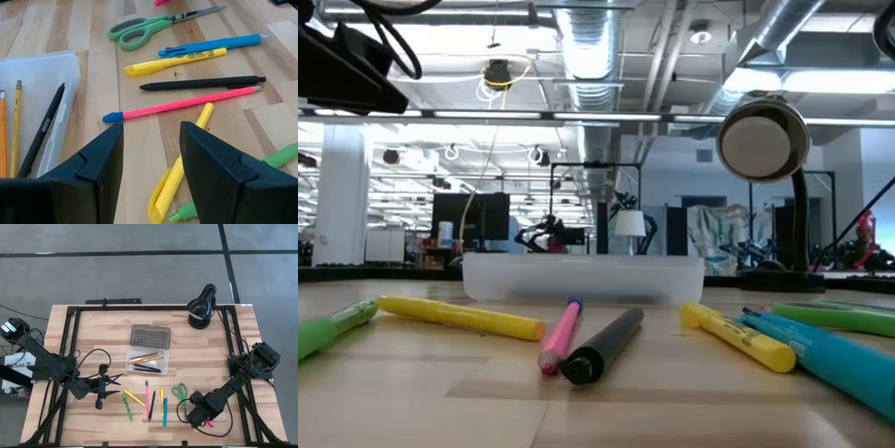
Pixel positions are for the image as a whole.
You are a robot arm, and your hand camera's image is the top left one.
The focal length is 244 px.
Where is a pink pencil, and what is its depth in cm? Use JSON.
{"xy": [184, 105], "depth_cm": 27.3}
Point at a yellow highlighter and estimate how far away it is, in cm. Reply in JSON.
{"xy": [173, 61], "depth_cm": 32.2}
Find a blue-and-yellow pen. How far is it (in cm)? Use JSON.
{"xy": [212, 45], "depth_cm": 32.3}
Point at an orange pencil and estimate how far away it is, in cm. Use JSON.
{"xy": [2, 133], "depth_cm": 29.1}
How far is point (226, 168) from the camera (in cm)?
6.5
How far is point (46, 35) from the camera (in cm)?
45.9
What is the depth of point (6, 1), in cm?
61.5
